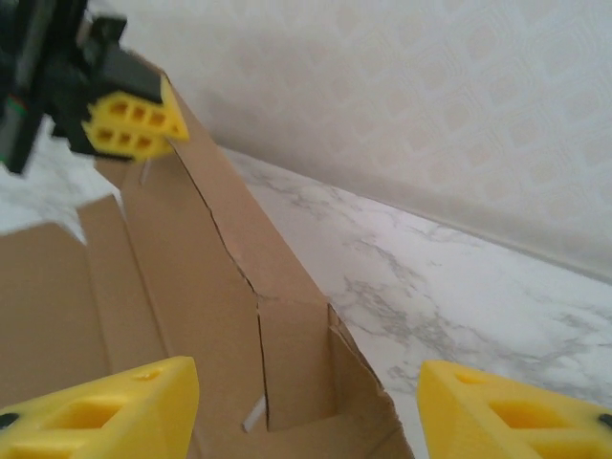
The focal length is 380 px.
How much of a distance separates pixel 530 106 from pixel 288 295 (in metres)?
0.31

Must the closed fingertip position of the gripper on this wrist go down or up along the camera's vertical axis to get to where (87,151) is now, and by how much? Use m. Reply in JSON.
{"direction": "up", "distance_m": 0.083}

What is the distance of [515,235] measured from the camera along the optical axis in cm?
43.1

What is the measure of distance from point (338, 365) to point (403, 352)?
171mm

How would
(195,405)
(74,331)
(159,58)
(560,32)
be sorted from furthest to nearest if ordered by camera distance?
(159,58), (74,331), (560,32), (195,405)

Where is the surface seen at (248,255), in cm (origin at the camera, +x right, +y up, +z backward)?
(-2.7, -1.1, -17.7)

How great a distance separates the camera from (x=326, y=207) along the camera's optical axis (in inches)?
18.01

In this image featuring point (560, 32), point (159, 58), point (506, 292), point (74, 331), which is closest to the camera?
point (560, 32)

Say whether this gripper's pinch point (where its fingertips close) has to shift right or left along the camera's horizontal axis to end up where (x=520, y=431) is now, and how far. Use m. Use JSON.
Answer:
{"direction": "right", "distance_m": 0.033}

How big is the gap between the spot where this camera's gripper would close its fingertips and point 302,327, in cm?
7.5

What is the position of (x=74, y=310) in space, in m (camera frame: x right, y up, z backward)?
(-0.213, -0.071, -0.343)

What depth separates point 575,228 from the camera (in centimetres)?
39.4

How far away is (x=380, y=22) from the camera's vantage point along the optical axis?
13.90 inches

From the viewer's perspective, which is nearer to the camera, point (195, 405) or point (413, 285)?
point (195, 405)

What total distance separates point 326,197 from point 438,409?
400 millimetres

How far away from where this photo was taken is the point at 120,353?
1.034 ft

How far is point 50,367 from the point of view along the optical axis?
0.30 m

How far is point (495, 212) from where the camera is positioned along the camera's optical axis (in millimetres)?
426

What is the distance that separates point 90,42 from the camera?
0.698 feet

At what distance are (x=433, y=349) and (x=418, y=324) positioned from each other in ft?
0.09

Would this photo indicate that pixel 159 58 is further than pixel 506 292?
Yes

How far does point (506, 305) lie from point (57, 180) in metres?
0.55

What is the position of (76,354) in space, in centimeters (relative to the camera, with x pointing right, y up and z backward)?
(-19.3, -10.2, -31.3)

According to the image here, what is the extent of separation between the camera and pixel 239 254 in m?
0.17

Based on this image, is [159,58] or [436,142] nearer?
[436,142]

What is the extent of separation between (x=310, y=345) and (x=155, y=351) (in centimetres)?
20.2

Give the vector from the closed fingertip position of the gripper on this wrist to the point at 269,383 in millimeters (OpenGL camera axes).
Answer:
(-16, -30, -69)
